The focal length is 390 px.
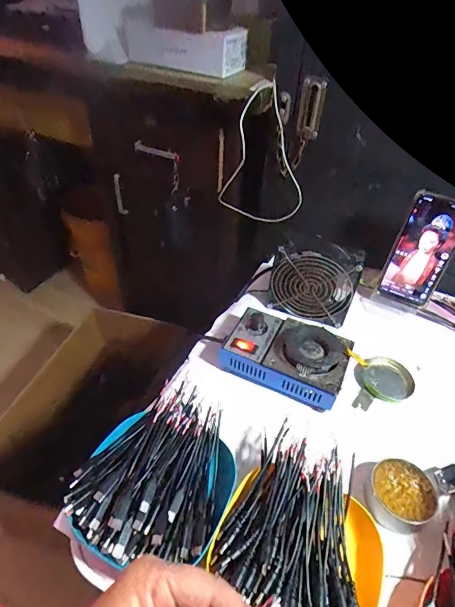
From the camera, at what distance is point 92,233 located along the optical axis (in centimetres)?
119.8

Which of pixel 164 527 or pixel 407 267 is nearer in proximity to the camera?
pixel 164 527

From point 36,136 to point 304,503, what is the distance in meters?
1.09

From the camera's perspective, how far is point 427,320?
0.60 m

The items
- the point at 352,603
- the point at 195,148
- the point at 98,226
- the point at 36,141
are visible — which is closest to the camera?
the point at 352,603

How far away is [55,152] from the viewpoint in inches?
41.73

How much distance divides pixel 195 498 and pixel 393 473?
20.5cm

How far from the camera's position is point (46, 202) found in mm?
1201

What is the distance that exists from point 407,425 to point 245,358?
21.3 cm

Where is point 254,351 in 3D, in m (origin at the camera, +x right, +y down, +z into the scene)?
(0.034, 0.060, 0.485)

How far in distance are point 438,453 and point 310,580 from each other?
224mm

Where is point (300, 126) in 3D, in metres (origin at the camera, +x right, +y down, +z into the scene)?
(0.116, -0.280, 0.613)

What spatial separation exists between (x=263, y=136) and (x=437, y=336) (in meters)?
0.42

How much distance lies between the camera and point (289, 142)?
2.087 feet

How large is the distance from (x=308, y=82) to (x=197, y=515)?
0.58 metres

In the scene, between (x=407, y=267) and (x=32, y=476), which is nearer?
(x=407, y=267)

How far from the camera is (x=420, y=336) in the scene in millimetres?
586

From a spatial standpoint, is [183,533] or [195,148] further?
[195,148]

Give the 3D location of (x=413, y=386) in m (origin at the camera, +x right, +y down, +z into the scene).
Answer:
(0.243, 0.108, 0.506)

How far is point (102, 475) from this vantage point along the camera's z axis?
357mm

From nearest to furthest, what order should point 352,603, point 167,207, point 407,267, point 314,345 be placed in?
point 352,603 → point 314,345 → point 407,267 → point 167,207

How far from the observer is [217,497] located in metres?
0.37

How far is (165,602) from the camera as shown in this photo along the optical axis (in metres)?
0.21
